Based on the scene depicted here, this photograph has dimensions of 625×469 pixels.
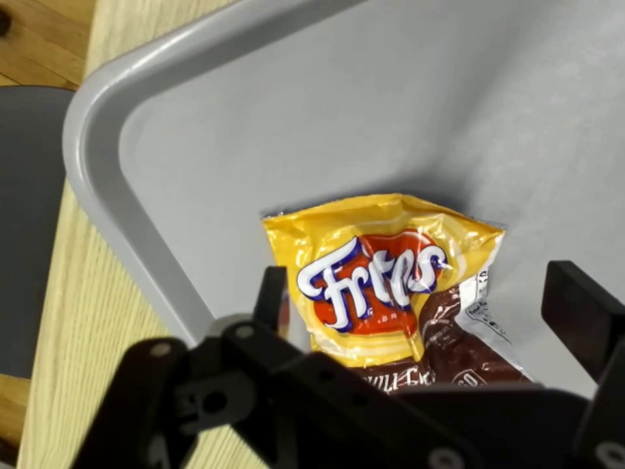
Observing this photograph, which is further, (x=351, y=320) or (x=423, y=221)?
(x=351, y=320)

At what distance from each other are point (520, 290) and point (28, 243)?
61.9cm

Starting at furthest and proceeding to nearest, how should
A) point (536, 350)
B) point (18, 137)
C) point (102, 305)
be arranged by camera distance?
point (18, 137) → point (102, 305) → point (536, 350)

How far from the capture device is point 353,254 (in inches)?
9.14

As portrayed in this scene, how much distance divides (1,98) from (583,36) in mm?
581

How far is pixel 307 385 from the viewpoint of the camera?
0.290 ft

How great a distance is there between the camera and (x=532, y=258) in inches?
9.62

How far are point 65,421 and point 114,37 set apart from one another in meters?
0.280

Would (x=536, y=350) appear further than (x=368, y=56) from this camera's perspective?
Yes

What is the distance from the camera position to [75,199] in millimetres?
261

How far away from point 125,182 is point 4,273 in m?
0.537

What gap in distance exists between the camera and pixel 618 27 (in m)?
0.189

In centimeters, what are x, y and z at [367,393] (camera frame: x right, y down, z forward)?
(1.0, 2.8, 8.5)

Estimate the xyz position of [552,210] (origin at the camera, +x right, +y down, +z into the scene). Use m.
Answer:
(0.118, -0.012, 0.230)

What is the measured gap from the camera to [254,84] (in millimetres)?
218

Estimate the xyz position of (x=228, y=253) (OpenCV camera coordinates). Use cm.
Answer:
(-4.6, 1.0, 26.4)

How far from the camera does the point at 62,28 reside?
92.9cm

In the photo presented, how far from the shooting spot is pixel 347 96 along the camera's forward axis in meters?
0.215

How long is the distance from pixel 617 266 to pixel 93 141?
0.269 metres

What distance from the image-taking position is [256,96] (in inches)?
8.67

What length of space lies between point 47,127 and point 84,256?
347mm

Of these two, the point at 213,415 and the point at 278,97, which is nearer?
the point at 213,415

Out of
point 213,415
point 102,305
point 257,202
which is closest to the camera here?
point 213,415
